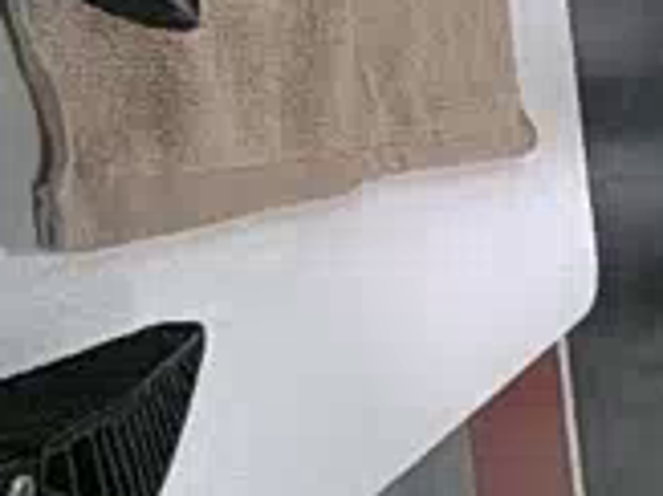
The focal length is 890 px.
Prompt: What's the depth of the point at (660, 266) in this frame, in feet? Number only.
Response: 16.0

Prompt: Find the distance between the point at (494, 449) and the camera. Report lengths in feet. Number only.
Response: 8.6

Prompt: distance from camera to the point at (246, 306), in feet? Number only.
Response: 0.9

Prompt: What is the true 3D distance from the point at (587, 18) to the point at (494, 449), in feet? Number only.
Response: 7.3

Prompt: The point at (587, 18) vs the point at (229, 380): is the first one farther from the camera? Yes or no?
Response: yes

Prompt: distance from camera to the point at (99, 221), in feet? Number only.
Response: 0.7

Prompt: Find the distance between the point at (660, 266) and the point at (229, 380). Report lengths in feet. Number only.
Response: 16.4

